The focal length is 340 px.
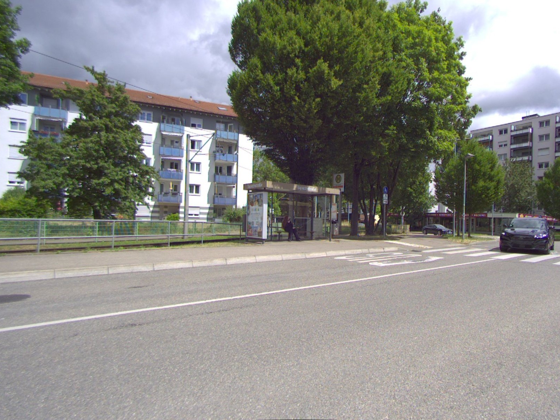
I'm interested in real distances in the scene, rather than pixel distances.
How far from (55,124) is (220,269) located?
132ft

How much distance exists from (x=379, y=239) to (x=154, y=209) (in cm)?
3228

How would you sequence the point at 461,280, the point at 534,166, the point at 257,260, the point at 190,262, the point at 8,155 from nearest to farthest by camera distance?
the point at 461,280 → the point at 190,262 → the point at 257,260 → the point at 8,155 → the point at 534,166

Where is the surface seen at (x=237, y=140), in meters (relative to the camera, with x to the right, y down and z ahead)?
(-5.54, -8.87, 46.42)

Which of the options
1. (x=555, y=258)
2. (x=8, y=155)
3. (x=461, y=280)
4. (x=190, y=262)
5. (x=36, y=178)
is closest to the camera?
(x=461, y=280)

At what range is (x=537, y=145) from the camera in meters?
68.4

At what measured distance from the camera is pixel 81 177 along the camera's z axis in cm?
2245

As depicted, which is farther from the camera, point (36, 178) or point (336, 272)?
point (36, 178)

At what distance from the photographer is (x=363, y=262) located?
1019cm

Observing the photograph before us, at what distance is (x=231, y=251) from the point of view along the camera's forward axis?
1077cm

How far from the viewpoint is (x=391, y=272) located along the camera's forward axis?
341 inches

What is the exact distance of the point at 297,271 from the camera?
8.57 m

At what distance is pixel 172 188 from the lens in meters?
44.3

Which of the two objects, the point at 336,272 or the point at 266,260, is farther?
the point at 266,260

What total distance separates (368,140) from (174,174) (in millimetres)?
29563

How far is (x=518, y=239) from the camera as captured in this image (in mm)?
14816

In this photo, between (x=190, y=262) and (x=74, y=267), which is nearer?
(x=74, y=267)

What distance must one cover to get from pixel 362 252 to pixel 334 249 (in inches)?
53.9

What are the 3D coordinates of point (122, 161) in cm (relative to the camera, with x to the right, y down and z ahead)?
(-1062, -313, 2406)

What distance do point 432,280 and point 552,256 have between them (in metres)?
8.36

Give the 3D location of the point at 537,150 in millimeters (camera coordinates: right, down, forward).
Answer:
(53508, -11960, 68629)

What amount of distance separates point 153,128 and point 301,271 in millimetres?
38800

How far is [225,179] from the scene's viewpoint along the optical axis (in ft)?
146
